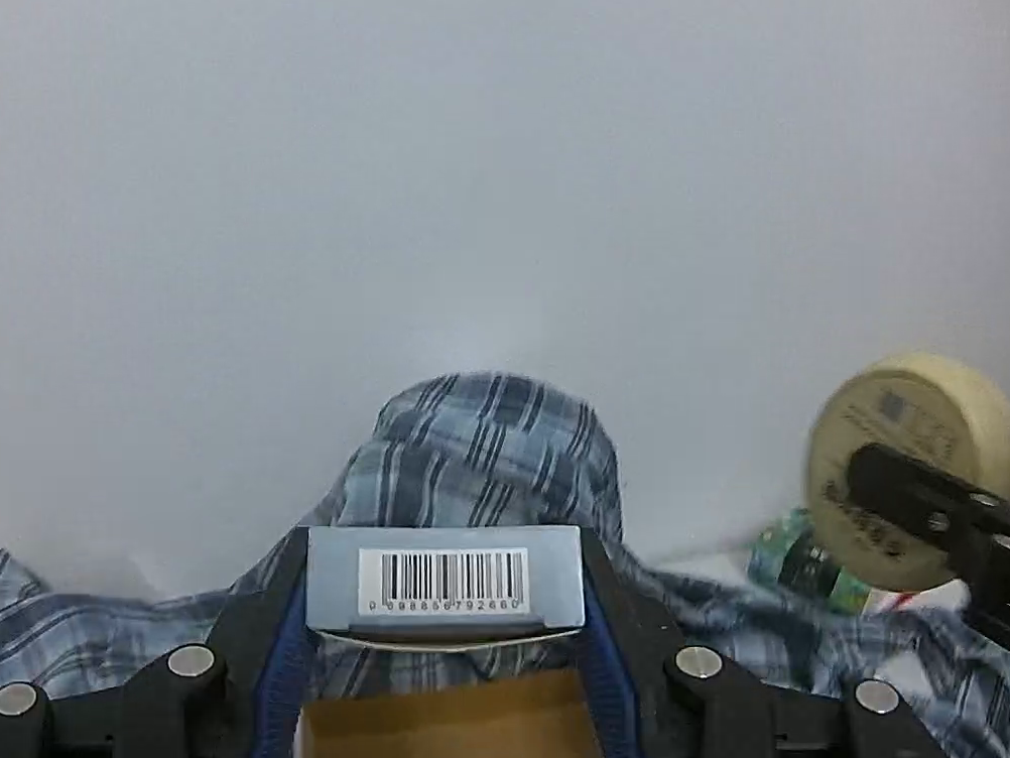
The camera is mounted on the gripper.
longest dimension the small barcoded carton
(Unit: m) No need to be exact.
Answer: 0.05 m
